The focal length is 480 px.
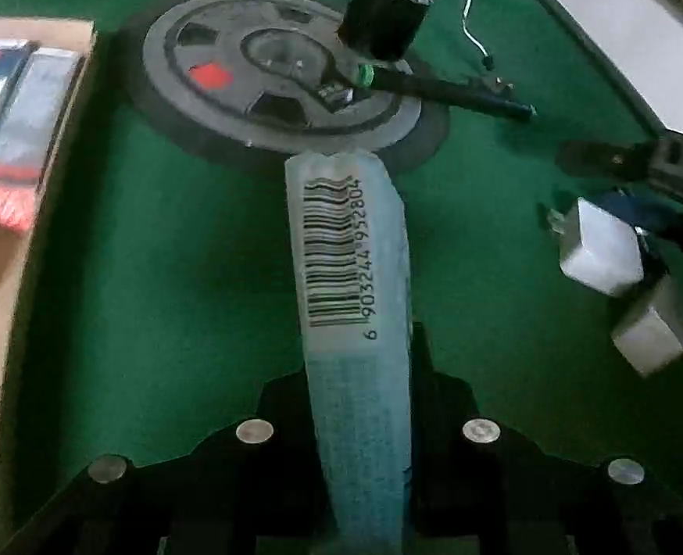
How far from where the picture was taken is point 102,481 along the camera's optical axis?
0.068m

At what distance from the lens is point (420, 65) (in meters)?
0.335

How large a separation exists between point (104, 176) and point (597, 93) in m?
0.479

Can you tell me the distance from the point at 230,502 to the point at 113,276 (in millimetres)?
133

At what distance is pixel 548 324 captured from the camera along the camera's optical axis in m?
0.229

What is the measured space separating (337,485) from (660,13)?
148.6cm

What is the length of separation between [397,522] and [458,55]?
1.253ft

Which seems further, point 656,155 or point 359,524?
point 656,155

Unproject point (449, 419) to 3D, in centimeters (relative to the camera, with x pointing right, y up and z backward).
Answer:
(2.0, -2.7, -8.7)

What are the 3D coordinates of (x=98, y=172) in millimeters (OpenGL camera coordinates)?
(-112, 45, -195)

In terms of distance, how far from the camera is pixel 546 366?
21.3 cm

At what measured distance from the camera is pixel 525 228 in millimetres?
265

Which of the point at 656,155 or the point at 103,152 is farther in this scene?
the point at 103,152

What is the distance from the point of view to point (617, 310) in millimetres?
251

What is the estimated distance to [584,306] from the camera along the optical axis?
0.244m

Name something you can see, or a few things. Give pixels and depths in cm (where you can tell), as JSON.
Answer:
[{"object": "small grey box", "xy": [655, 331], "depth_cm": 21.2}, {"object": "grey round disc", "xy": [273, 81], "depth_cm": 26.9}, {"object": "white cable", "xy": [469, 0]}, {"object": "black cup", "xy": [387, 10], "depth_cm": 28.9}, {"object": "white charger", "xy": [596, 245], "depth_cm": 24.3}, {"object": "green table", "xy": [170, 252], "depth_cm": 18.7}]

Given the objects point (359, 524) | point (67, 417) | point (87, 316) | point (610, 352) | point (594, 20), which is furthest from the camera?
point (594, 20)

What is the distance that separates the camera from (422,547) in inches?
5.99
